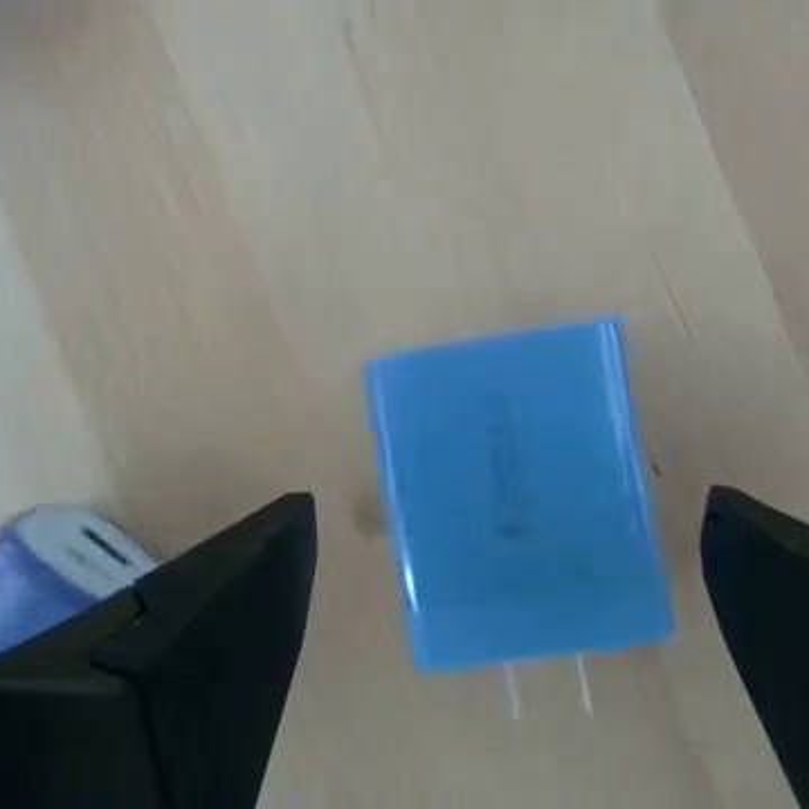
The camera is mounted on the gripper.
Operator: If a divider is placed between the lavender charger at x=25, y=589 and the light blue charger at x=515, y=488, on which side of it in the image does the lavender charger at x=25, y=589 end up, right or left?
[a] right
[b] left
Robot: b
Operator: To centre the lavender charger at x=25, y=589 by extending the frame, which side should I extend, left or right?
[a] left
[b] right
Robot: a
